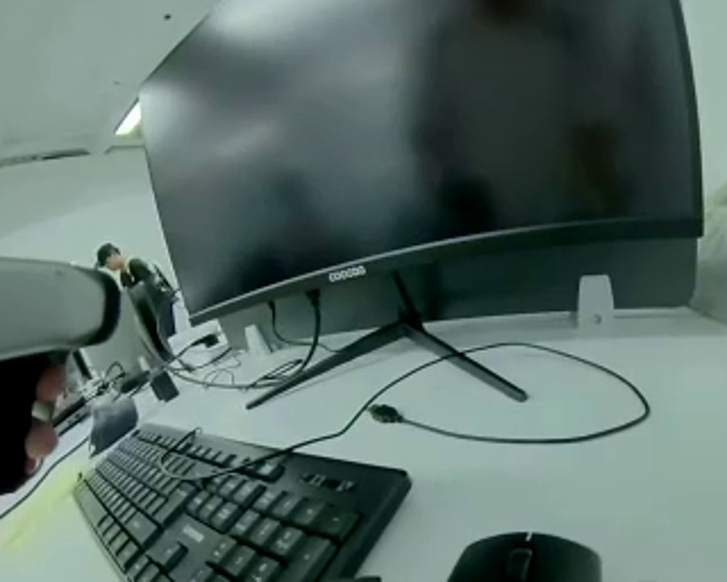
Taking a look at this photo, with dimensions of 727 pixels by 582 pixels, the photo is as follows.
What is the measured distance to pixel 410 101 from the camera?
288 millimetres

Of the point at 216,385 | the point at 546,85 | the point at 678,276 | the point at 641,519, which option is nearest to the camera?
the point at 641,519

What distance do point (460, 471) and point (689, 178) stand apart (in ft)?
0.850

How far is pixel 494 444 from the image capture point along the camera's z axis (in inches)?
7.49

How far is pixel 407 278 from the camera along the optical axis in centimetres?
45.0

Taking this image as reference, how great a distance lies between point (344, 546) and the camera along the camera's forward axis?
0.444 feet

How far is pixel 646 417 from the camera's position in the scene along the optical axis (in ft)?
0.504

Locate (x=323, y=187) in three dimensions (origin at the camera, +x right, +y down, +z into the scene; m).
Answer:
(-0.039, -0.096, 0.351)

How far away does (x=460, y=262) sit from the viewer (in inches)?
15.98

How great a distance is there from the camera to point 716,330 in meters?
0.216

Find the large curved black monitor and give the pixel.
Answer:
(441,71)

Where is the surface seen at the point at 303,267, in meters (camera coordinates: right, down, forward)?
(-0.061, -0.025, 0.384)

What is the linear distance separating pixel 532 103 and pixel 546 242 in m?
0.105

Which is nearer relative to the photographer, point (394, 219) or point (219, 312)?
point (394, 219)

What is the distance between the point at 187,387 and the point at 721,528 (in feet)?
2.408

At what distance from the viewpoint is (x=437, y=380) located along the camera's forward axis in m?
0.306

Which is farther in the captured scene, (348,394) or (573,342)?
(348,394)

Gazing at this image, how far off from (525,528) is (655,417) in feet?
0.392
